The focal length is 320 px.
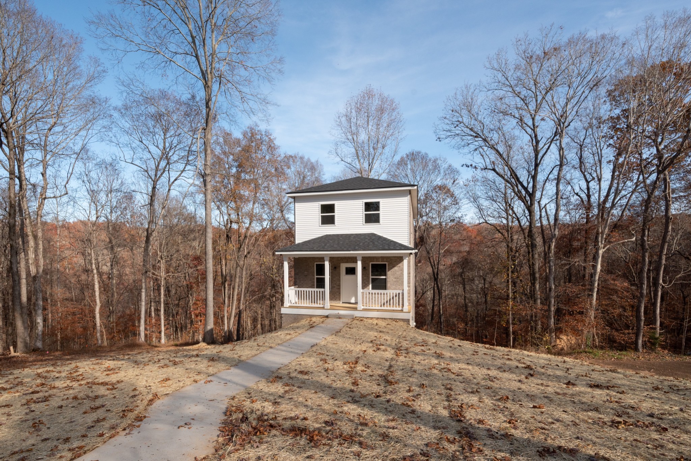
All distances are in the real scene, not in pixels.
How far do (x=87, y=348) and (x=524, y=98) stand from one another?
74.1 ft

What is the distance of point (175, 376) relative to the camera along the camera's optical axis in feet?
21.0

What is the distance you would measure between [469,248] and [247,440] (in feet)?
92.5

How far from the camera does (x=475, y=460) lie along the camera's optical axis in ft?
11.6

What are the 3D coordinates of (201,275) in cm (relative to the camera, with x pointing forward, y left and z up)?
(2569, 1138, -358)

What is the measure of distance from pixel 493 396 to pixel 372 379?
2.16 m

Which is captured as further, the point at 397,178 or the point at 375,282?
the point at 397,178

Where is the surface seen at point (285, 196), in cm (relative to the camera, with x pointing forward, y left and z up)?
(2411, 446, 256)

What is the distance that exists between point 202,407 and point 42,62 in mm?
15028

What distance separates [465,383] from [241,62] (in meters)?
13.4

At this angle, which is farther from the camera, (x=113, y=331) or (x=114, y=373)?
(x=113, y=331)

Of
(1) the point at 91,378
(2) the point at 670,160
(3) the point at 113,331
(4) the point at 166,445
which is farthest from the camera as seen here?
(3) the point at 113,331

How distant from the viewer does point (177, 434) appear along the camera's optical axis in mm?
4023

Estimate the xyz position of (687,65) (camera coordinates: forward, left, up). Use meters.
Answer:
(12.39, -13.09, 6.32)

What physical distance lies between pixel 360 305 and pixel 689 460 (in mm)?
10476

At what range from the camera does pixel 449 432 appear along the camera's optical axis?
4.23 m

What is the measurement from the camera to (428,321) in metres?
28.3

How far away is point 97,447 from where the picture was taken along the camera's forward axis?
3.72 metres

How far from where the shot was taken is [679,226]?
17859 mm

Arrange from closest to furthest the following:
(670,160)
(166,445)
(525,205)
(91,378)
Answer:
(166,445) < (91,378) < (670,160) < (525,205)

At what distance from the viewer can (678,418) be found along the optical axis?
192 inches

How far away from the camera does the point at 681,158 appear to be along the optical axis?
1343 centimetres

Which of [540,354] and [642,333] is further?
[642,333]
